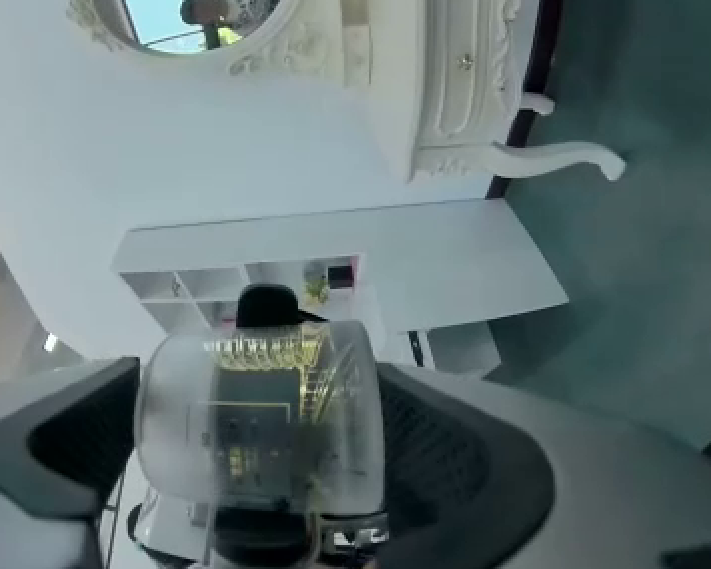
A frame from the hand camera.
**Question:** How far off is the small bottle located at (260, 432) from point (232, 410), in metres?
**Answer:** I'd say 0.012 m.

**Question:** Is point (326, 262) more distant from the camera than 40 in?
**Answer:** yes

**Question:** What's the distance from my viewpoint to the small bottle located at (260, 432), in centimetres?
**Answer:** Approximately 9.5 cm.

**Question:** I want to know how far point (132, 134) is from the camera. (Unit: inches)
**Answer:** Roughly 31.9 in.

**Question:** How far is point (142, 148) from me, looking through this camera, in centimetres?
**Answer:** The camera is 87.2 cm from point (142, 148).

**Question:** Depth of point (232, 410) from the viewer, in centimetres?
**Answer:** Maybe 9.4 cm.

